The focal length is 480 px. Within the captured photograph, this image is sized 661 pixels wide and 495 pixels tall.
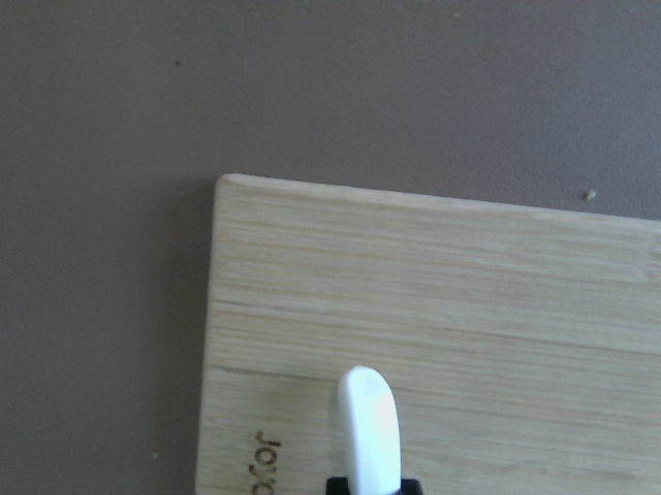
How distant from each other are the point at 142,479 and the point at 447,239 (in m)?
0.148

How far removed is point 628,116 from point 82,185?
0.189 m

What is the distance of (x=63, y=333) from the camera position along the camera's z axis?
0.583 feet

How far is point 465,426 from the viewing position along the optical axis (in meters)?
0.159

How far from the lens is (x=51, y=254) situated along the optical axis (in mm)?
173

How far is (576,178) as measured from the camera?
16.2 centimetres

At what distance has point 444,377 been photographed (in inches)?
6.17

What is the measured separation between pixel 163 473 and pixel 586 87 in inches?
8.15

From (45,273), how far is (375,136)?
129 mm

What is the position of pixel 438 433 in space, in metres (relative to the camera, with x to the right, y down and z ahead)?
(0.036, 0.063, 0.160)

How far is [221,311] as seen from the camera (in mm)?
156

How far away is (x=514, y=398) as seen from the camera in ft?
0.515

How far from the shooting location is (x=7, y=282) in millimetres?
176

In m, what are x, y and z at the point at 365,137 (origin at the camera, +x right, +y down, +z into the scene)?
(0.011, -0.037, 0.163)

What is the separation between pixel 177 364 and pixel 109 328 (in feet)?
0.092

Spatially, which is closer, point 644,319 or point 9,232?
point 644,319

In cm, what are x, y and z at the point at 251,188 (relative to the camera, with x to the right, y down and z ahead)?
(-2.5, -1.8, 15.0)

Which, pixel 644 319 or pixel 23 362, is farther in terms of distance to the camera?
pixel 23 362

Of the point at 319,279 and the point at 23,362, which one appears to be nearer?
the point at 319,279

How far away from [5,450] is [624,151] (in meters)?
0.254

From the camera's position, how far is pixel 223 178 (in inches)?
5.97
